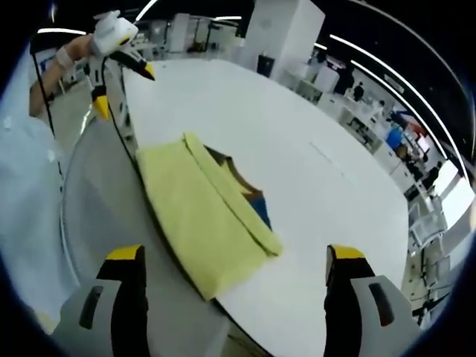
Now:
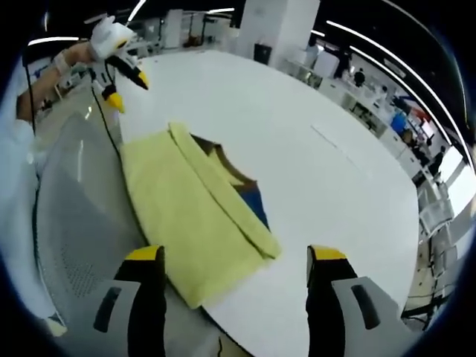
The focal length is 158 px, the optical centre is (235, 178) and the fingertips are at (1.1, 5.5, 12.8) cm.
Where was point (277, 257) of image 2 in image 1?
[280, 255]
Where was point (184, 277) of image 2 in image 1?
[200, 272]
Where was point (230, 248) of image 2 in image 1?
[240, 247]
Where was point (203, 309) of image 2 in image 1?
[217, 301]
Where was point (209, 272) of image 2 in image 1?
[221, 268]
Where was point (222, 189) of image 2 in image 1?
[233, 196]
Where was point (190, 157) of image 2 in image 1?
[204, 167]
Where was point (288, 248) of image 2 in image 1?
[289, 247]
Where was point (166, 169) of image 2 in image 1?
[184, 177]
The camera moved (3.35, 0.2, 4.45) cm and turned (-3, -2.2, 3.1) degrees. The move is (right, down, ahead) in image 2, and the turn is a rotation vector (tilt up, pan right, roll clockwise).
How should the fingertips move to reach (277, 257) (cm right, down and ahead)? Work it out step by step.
Match in image 1: (280, 255)
Lens distortion: too large to triangulate
Depth by eye ≈ 23.0 cm
Right of the camera ≈ 7.0 cm
Down from the camera ≈ 12.9 cm
From the fingertips = (right, down, depth) − fingertips = (7.0, 12.9, 23.0) − (1.1, 5.5, 12.8) = (5.9, 7.4, 10.2) cm
Between the fingers? no
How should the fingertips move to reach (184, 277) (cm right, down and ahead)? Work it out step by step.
Match in image 1: (200, 272)
Lens distortion: too large to triangulate
Depth by eye ≈ 18.3 cm
Right of the camera ≈ -7.1 cm
Down from the camera ≈ 14.0 cm
From the fingertips = (right, down, depth) − fingertips = (-7.1, 14.0, 18.3) − (1.1, 5.5, 12.8) = (-8.2, 8.5, 5.5) cm
Between the fingers? no
